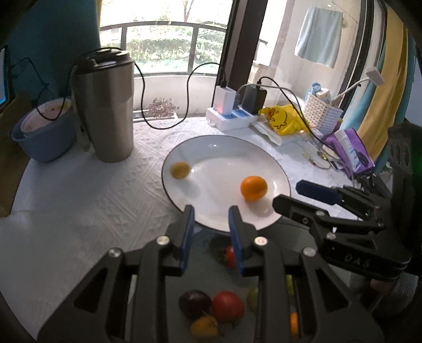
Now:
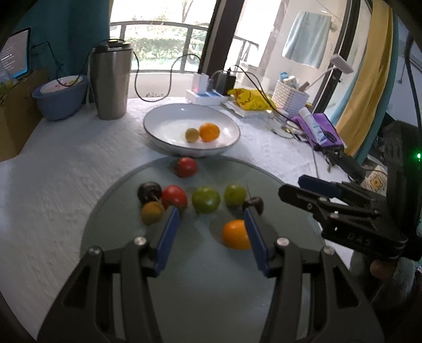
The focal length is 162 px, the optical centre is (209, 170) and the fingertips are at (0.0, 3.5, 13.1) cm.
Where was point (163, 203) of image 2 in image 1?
[216, 317]
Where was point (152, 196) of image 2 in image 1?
[200, 311]
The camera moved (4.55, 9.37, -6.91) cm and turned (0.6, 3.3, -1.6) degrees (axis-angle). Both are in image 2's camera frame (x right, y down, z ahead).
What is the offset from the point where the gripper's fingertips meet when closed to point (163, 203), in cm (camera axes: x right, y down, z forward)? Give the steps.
Match in image 1: (216, 317)
Lens distortion: too large to triangulate
Estimated depth: about 16.2 cm
Right of the camera: about -4.8 cm
Down from the camera: about 3.4 cm
Offset = (right, down, depth) - fingertips = (-4.8, 3.4, 16.2) - (0.0, 3.5, 13.1) = (-4.8, -0.1, 3.1) cm
If I closed now, would that point be between the fingertips? no
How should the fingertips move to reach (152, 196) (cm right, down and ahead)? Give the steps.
Match in image 1: (200, 311)
Lens distortion: too large to triangulate
Estimated depth: about 16.4 cm
Right of the camera: about -6.2 cm
Down from the camera: about 2.8 cm
Offset = (right, down, depth) - fingertips = (-6.2, 2.8, 16.4) - (0.0, 3.5, 13.1) = (-6.2, -0.7, 3.3) cm
If I closed now, would that point be between the fingertips? no
